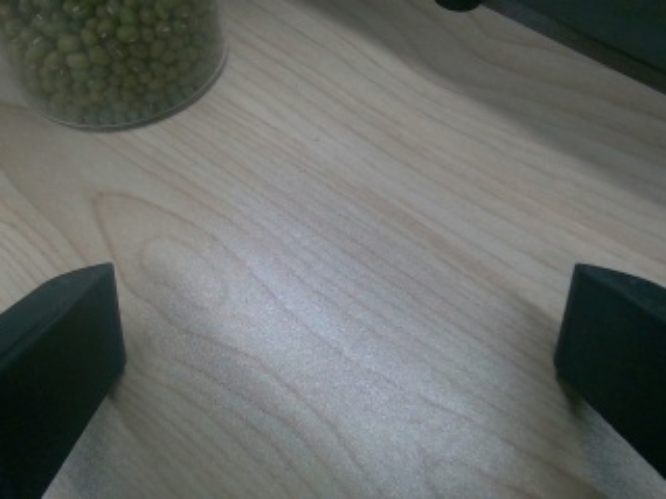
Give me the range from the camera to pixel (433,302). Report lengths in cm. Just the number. 9.1
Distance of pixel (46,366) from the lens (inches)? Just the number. 2.2
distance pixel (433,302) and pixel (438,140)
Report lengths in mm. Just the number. 42
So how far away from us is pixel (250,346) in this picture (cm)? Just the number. 8.5
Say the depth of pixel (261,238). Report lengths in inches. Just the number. 3.8
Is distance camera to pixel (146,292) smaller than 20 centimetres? yes
